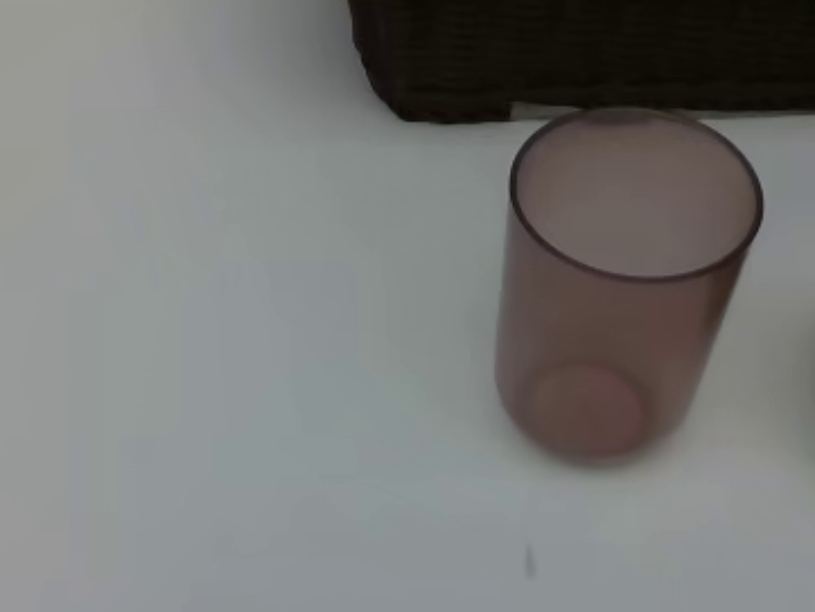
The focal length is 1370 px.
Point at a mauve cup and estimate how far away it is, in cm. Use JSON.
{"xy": [635, 217], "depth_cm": 39.4}
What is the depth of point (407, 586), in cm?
41.1
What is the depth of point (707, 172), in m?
0.385
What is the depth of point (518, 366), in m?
0.417
